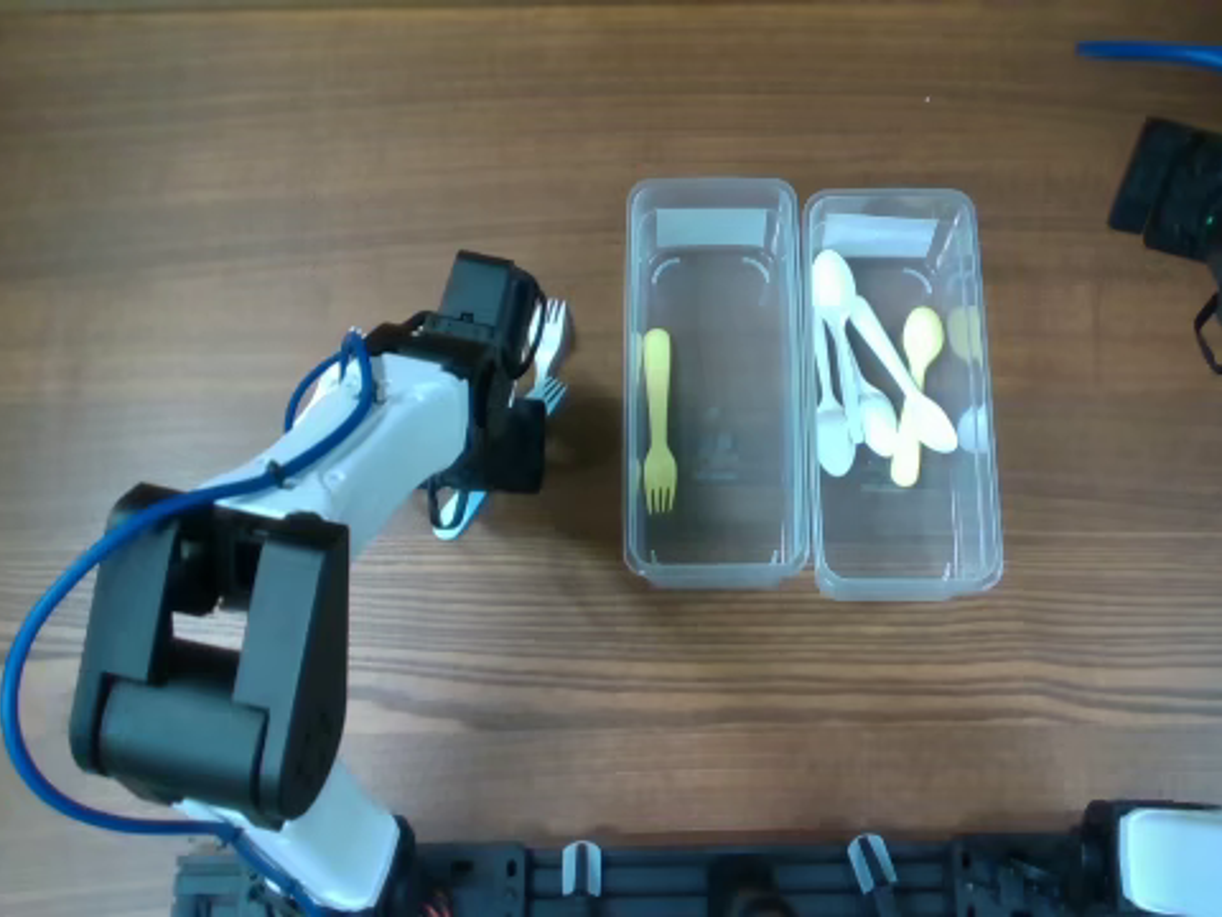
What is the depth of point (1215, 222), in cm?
61.1
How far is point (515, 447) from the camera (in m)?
0.83
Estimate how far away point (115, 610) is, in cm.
46.0
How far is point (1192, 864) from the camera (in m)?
0.60
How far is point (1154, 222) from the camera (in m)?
0.67
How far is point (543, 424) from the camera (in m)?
0.84
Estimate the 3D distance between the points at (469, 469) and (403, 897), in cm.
27.4
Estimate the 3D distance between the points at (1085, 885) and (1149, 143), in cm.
44.7
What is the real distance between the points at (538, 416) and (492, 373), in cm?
17.6
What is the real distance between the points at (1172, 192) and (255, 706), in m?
0.55
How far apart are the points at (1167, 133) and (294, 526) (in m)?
0.52
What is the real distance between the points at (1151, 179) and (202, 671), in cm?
56.8
